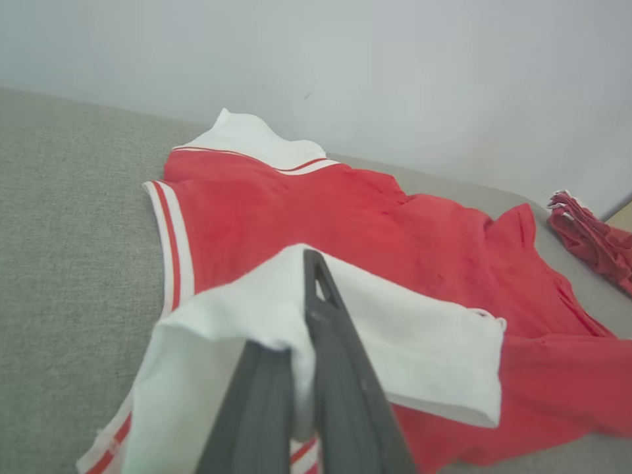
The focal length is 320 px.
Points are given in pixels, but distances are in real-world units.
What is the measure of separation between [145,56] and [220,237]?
357 millimetres

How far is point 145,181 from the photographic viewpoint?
21.2 centimetres

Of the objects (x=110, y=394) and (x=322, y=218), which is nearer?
(x=110, y=394)

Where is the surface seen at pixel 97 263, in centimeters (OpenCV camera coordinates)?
(-11.1, 1.3, 15.3)

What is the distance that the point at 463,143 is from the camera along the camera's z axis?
70.3cm

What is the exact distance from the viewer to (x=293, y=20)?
1.428 feet

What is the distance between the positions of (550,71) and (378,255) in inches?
25.93

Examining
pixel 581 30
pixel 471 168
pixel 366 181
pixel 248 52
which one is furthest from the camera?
pixel 471 168

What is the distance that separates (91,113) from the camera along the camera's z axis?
26.0cm

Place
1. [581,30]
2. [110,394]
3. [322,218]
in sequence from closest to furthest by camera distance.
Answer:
[110,394] → [322,218] → [581,30]

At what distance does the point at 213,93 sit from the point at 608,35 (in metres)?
0.744

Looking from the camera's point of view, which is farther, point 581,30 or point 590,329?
point 581,30

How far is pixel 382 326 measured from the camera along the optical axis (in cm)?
12.3

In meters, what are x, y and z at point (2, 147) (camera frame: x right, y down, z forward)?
(-0.198, -0.057, 0.182)

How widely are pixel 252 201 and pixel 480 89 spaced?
590mm

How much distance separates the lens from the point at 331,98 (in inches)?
20.97

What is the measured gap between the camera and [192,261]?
171 millimetres

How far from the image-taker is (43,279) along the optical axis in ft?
0.445

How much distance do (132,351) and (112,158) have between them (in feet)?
0.495

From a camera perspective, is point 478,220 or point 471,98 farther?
point 471,98

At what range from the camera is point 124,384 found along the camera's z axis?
122 mm

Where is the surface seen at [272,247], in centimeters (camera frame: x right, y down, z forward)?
(-2.8, 0.6, 20.1)

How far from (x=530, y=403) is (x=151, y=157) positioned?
0.310 meters
